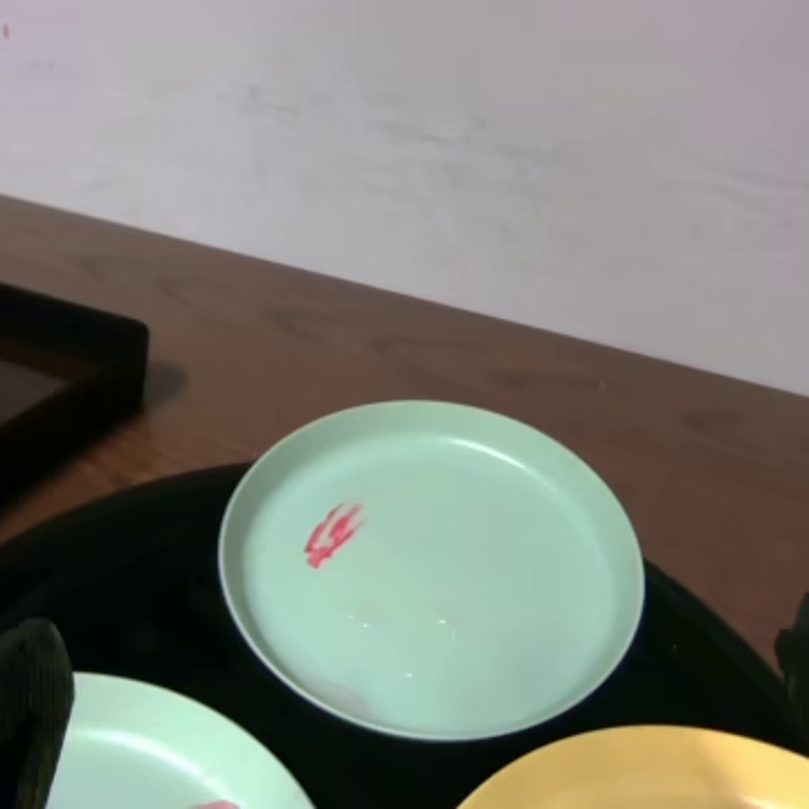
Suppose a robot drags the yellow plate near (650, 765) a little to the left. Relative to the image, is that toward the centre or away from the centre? toward the centre
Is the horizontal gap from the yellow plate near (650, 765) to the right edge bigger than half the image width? no
